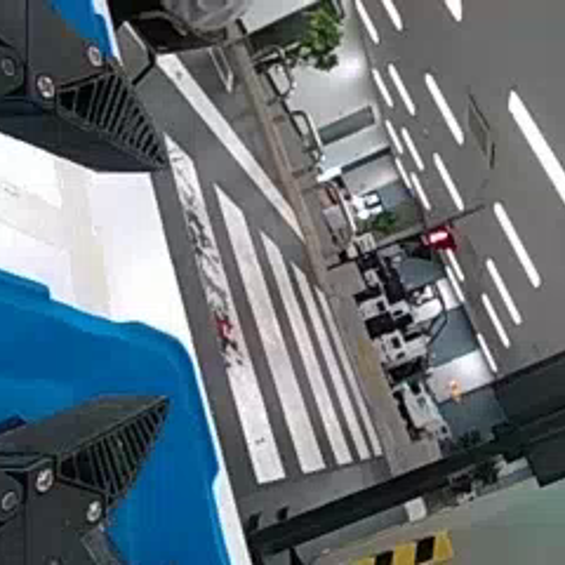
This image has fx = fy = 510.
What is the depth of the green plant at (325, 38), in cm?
754.3
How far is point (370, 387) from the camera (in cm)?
734.3
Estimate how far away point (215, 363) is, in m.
2.605
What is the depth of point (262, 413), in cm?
295.1
